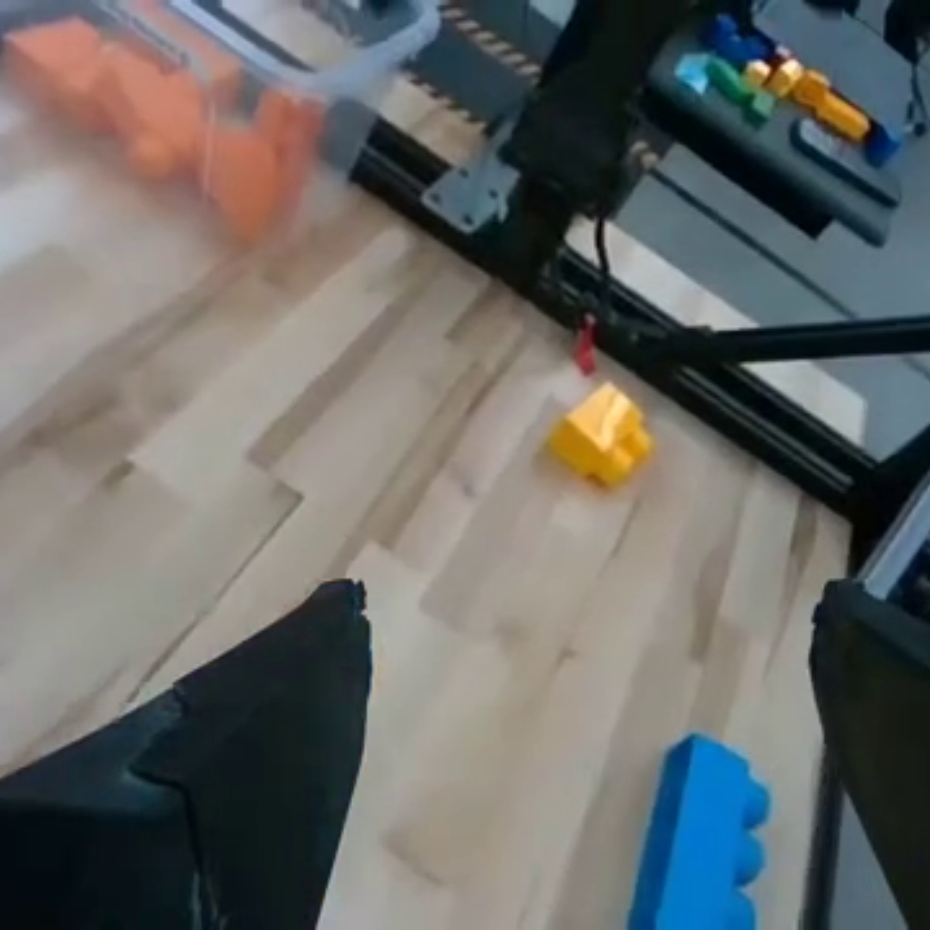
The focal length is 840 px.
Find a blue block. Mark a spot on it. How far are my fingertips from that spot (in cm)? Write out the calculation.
Where the fingertips would meet: at (596, 619), depth: about 11.0 cm
Blue block: at (703, 853), depth: about 42.7 cm
Ahead = object depth - fingertip depth = 42.7 - 11.0 = 31.7 cm
Right of the fingertips: about 8.5 cm
Down from the fingertips: about 17.6 cm
Straight-line distance = sqrt(ahead^2 + right^2 + down^2) = sqrt(31.7^2 + 8.5^2 + 17.6^2) = 37.2 cm
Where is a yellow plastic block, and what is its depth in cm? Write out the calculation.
Pixel: (600, 440)
Edges: (573, 408), (633, 468)
Span in pixels = sqrt((633 - 573)^2 + (468 - 408)^2) = 85 px
Physical span: about 5.9 cm
Distance from the camera = focal length * physical span / span in pixels = 840 * 5.9 / 85 = 58.3 cm
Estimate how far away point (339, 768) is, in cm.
9.1
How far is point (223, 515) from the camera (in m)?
0.45
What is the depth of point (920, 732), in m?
0.08
